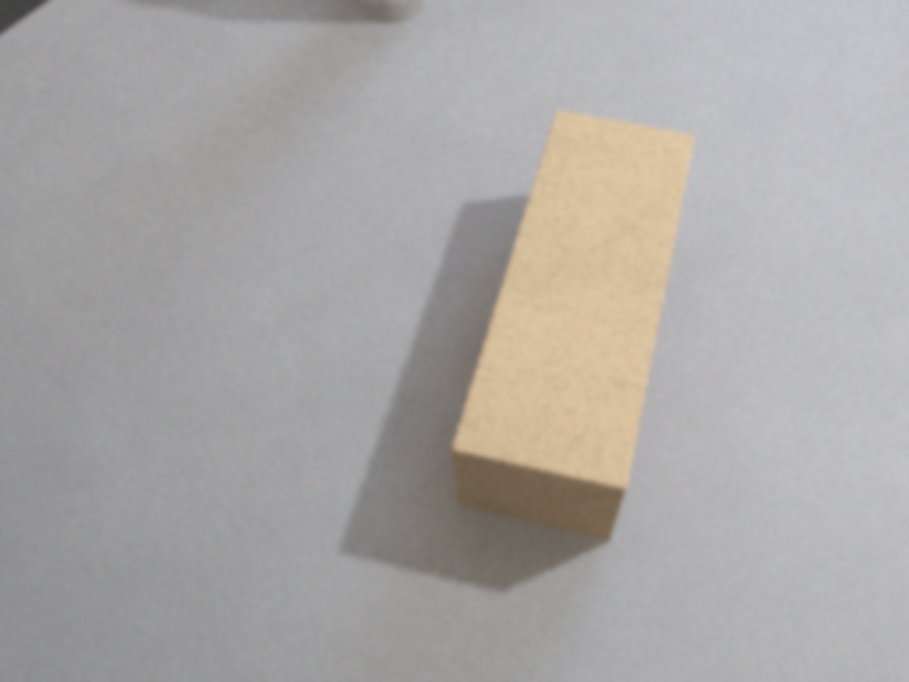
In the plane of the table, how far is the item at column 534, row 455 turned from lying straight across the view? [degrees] 74
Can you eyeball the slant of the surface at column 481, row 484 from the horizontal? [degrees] 90
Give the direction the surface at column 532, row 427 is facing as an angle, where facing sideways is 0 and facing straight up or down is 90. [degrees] 90
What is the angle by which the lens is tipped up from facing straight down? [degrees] 32
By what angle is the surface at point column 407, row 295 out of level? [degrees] 0
